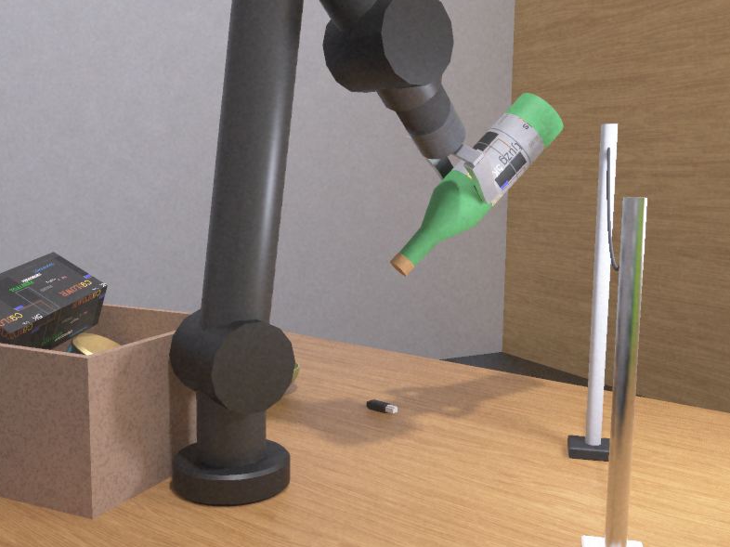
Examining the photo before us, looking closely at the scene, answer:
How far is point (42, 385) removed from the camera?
2.695 feet

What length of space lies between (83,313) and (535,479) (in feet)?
1.97

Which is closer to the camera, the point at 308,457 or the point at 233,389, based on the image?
the point at 233,389

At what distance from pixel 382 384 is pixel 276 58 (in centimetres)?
66.7

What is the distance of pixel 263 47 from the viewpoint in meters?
0.84

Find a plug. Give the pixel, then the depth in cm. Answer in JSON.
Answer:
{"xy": [381, 407], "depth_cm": 118.6}

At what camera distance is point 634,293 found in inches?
26.74

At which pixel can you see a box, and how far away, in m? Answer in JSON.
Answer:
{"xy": [45, 303], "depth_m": 0.952}

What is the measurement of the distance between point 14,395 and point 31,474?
3.40 inches

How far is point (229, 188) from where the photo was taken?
2.777 feet

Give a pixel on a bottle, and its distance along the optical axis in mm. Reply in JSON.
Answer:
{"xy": [507, 163], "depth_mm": 1059}

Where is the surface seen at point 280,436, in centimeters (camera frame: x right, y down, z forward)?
(-11.5, 22.2, 107.8)

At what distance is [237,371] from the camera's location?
2.746ft

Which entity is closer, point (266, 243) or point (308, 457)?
point (266, 243)

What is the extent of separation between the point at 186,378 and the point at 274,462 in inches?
5.39

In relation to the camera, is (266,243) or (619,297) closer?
(619,297)

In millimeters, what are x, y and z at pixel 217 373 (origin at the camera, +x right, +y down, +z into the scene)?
(-154, 105, 823)

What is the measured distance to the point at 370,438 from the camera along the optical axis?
107.2cm

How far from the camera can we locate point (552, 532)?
799 millimetres

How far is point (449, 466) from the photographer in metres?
0.97
